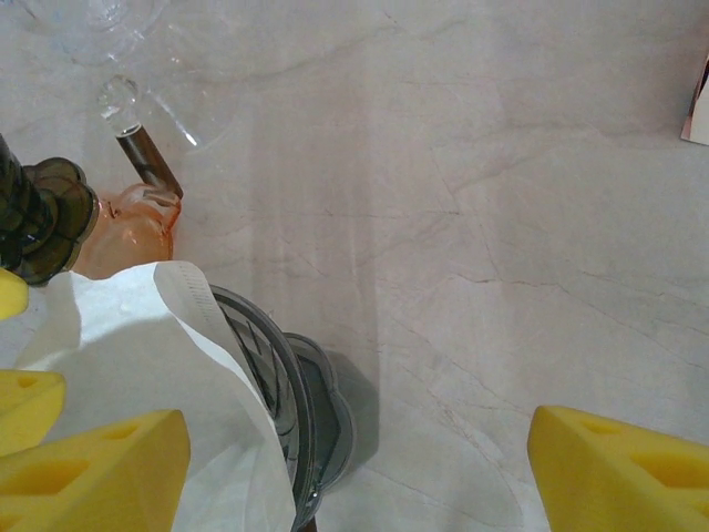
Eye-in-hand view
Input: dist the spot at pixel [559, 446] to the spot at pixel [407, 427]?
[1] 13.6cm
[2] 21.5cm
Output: 2
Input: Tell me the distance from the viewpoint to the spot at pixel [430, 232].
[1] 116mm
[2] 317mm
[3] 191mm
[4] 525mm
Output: 2
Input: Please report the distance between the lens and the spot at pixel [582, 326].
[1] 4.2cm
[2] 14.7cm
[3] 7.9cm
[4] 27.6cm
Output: 4
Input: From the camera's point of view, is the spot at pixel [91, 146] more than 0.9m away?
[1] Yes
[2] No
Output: 2
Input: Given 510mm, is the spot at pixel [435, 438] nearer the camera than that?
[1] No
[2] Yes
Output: 2
